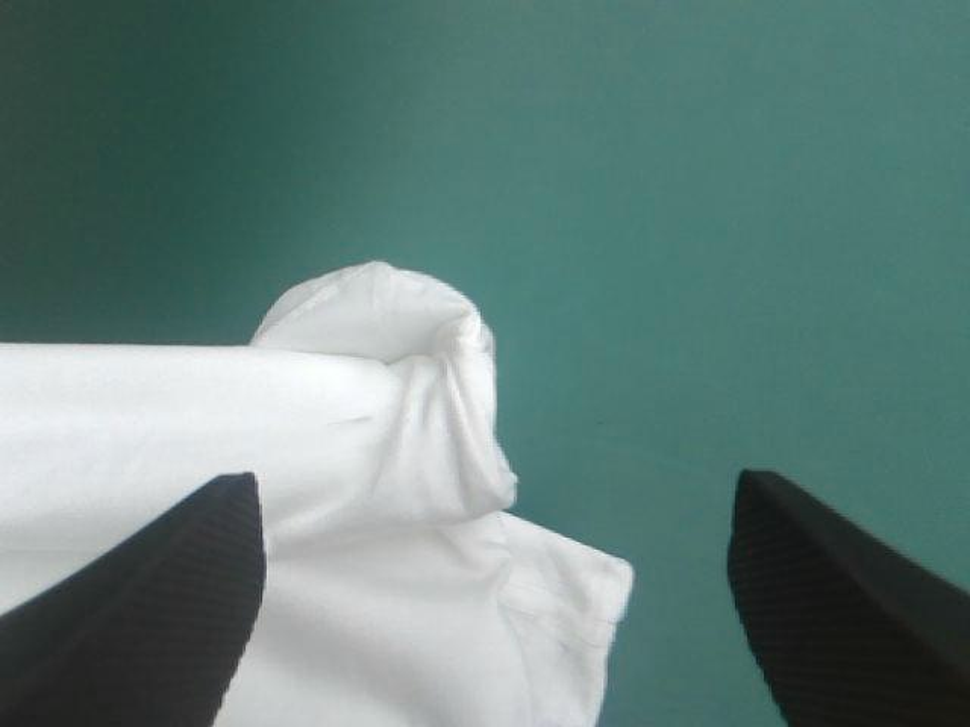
[request] How much further along its pointing direction must the tool tip go to reach the level of the T-shirt near <381, 411> (m)?
[reply] Roughly 0.086 metres
[request] Where does the T-shirt near <381, 411> sit laterally compared with the fingertips (m)?
[reply] 0.031 metres left
